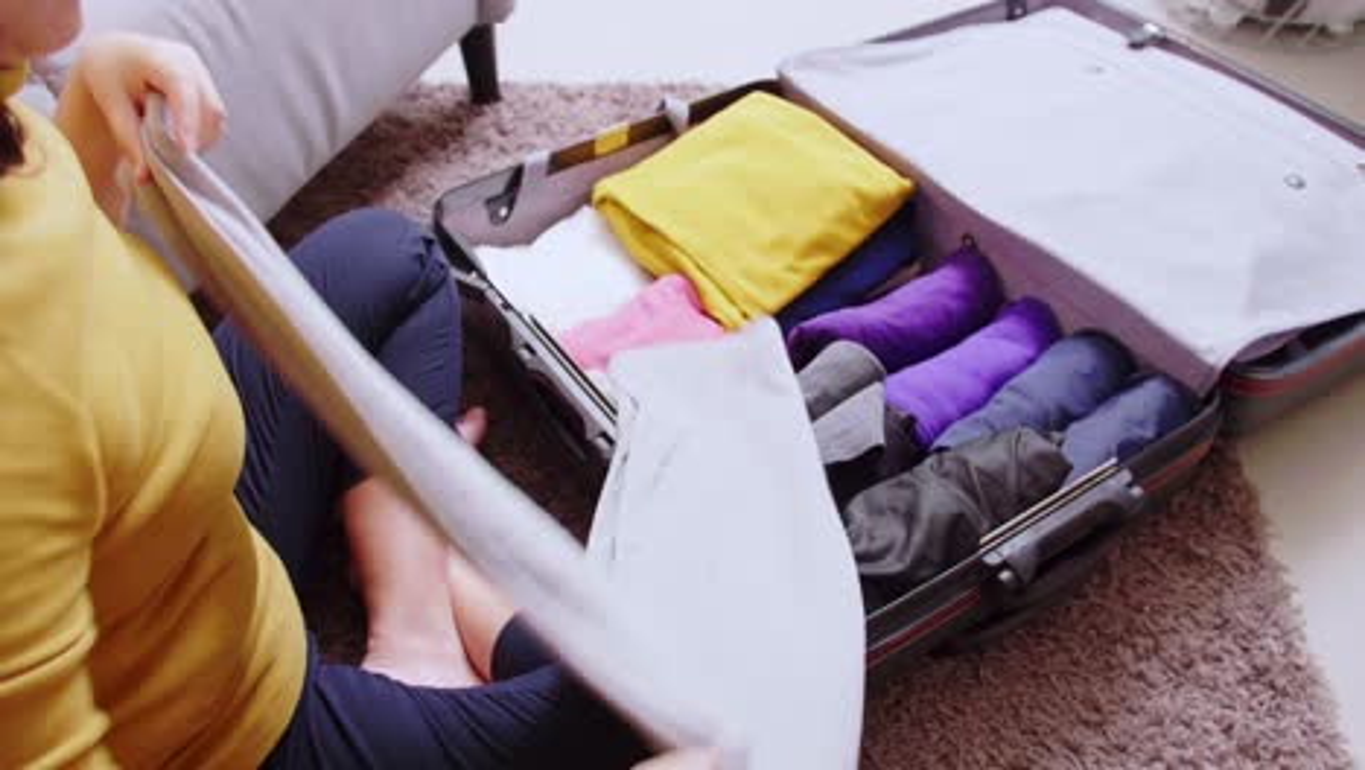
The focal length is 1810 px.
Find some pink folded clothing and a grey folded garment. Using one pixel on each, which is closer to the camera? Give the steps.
Pink folded clothing: pixel (643, 325), depth ≈ 164.0 cm
Grey folded garment: pixel (946, 508), depth ≈ 143.7 cm
Depths: 143.7 < 164.0
Closer to the camera: grey folded garment
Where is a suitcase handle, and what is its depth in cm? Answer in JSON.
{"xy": [1054, 558], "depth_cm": 147.8}
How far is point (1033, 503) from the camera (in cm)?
147.6
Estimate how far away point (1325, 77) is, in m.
2.101
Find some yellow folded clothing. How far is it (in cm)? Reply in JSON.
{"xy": [751, 205], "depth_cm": 170.1}
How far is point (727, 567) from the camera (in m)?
1.427
